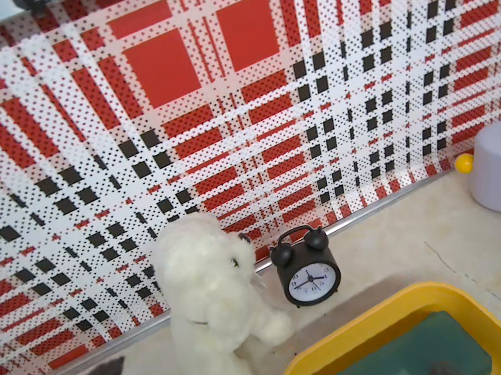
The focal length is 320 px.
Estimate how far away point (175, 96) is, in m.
0.411
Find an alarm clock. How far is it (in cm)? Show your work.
Location: (304, 260)
Endpoints: (278, 275), (332, 256)
Apparent size = sqrt((332 - 278)**2 + (275 - 256)**2) = 57 px
Physical size ~ 8.1 cm
Distance from the camera = focal length * physical size / apparent size = 320 * 8.1 / 57 = 45.5 cm
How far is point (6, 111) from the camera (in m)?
0.352
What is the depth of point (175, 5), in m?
0.359
